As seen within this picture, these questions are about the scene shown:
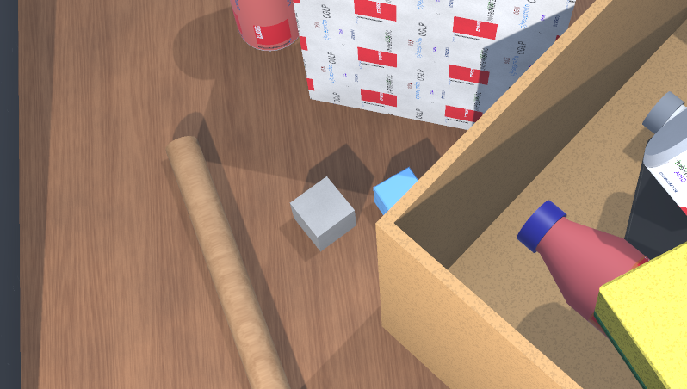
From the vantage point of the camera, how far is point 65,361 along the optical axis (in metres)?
0.77

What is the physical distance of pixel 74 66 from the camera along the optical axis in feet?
2.78

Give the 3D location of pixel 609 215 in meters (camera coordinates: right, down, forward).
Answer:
(0.191, 0.015, 0.781)

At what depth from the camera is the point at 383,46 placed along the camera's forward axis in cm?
72.1

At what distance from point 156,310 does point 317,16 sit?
0.789ft

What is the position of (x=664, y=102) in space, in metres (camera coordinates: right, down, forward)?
(0.224, -0.064, 0.756)

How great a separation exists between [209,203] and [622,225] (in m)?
0.30

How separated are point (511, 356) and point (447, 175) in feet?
0.33

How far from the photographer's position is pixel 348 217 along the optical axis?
0.76m

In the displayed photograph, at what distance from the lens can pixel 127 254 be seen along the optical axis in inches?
31.15

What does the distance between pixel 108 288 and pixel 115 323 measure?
26 millimetres

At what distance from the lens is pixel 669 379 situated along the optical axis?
542 mm

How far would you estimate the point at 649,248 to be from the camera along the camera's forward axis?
0.67m

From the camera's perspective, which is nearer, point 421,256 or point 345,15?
point 421,256

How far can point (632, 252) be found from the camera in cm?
61.2

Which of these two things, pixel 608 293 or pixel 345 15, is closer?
pixel 608 293

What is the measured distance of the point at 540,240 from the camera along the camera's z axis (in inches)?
24.69

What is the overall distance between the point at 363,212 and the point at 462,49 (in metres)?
0.15

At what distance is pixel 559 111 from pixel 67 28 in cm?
40.2

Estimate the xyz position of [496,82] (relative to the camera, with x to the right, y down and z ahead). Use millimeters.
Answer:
(103, -76, 731)
